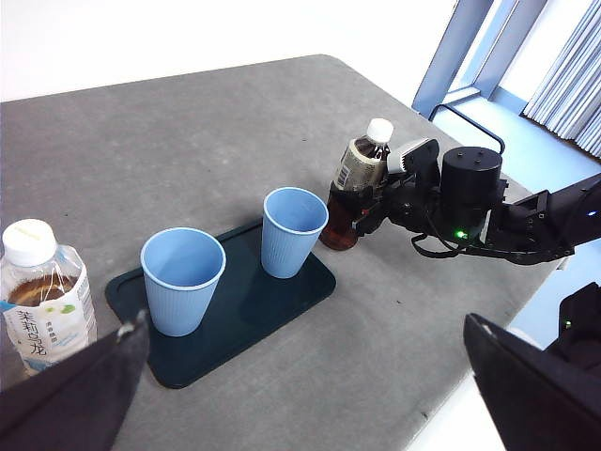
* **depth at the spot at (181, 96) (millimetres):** 859
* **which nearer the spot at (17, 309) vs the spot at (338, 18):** spot at (17, 309)
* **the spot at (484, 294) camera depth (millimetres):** 683
